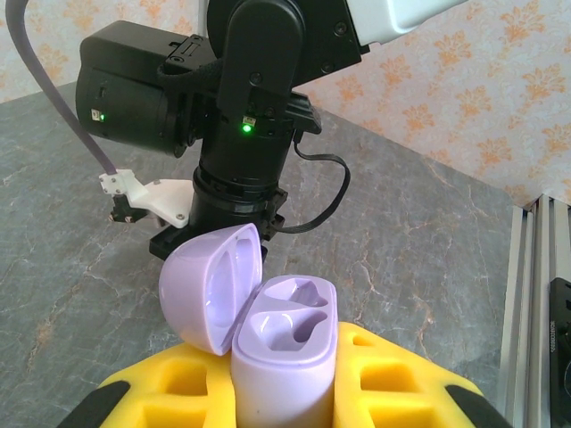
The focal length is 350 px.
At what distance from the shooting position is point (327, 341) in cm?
6.5

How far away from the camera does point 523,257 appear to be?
485 mm

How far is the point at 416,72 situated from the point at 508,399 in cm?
50.4

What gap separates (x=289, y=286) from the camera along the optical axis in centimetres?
9.2

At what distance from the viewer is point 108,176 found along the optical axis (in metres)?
0.264

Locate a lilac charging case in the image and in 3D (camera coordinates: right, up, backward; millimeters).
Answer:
(284, 357), at (1, -25, -61)

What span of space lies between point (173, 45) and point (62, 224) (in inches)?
10.14

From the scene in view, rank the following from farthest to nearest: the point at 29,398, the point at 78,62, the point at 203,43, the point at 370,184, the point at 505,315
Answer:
the point at 78,62, the point at 370,184, the point at 505,315, the point at 29,398, the point at 203,43

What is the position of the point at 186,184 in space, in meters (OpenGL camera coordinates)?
(-0.079, 0.026, -0.292)

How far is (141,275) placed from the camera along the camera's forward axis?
340 mm

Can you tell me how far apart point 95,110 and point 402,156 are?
1.679 feet

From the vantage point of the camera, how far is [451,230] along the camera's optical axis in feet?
1.581

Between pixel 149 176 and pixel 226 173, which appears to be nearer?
pixel 226 173

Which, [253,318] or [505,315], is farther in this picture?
[505,315]

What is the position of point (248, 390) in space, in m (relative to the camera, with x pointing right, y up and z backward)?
(-0.006, -0.031, -0.062)

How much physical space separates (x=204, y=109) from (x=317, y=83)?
545 millimetres

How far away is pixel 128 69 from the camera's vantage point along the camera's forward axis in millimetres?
193

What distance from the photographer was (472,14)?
0.522 meters
